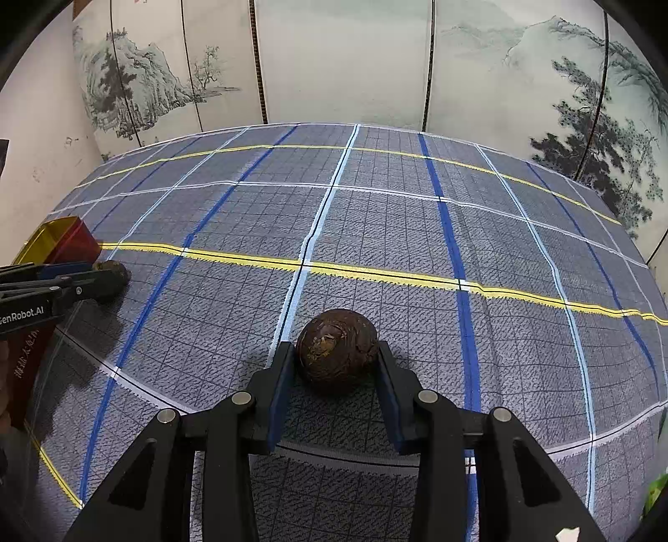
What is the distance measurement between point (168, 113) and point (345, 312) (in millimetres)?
1376

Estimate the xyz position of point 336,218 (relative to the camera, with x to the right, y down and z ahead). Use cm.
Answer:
(0.4, -5.1, 19.9)

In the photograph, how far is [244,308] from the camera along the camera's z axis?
147mm

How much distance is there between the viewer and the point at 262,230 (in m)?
0.19

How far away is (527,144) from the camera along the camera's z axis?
1.546 feet

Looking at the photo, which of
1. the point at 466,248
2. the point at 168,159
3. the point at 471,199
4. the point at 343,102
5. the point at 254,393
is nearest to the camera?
the point at 254,393

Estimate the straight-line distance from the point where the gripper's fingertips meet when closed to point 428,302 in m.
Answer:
0.06

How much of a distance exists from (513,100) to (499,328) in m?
0.69

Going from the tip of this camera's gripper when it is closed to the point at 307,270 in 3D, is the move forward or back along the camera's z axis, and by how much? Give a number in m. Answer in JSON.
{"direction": "forward", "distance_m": 0.035}

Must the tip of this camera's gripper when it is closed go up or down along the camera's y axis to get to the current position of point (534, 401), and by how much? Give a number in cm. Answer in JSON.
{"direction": "down", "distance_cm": 3.0}

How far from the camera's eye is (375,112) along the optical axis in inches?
24.10

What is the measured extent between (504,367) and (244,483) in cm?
13.7

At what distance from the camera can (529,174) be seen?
28.5cm

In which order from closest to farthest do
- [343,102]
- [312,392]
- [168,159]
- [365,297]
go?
1. [312,392]
2. [365,297]
3. [168,159]
4. [343,102]

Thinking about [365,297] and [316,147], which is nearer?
[365,297]

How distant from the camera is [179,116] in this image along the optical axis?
86.3 centimetres

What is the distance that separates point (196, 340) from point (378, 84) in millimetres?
741

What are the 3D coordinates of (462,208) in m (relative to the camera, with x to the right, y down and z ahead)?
(0.122, -0.070, 0.210)

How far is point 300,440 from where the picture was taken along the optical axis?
10.0 centimetres

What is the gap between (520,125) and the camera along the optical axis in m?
0.45

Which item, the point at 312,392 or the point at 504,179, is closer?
the point at 312,392

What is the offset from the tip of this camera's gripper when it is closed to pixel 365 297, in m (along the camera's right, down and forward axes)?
(0.019, -0.028, 0.020)

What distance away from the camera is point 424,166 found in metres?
0.27

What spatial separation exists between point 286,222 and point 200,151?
0.29 metres

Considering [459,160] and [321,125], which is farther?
[321,125]

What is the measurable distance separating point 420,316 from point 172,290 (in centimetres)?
16.6

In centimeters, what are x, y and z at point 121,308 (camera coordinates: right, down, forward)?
(-16.0, 1.9, 14.7)
